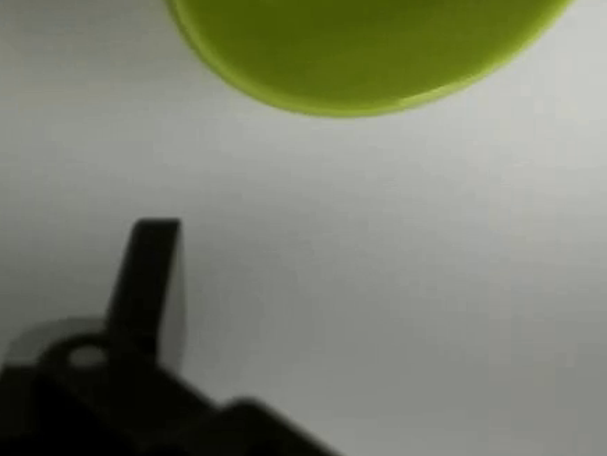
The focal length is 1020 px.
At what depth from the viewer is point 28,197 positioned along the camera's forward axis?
317mm

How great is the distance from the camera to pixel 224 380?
0.424m

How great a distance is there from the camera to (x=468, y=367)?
1.584 ft

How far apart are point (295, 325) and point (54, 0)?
18.7 centimetres

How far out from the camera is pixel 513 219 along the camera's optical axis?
1.355 ft

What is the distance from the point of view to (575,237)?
438 millimetres

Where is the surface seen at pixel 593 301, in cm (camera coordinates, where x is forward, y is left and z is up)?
(48.0, -13.3, -3.3)

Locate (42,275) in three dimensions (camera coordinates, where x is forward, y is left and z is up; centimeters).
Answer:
(34.5, 8.8, -1.6)

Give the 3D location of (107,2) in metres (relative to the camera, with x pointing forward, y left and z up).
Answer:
(0.275, 0.054, 0.062)

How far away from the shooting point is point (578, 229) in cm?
43.3

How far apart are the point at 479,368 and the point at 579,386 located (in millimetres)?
76

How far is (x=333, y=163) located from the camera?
0.355 metres

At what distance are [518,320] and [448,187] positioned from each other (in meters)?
0.111

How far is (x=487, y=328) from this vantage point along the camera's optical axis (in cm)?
46.2

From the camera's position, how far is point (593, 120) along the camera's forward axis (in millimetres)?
385
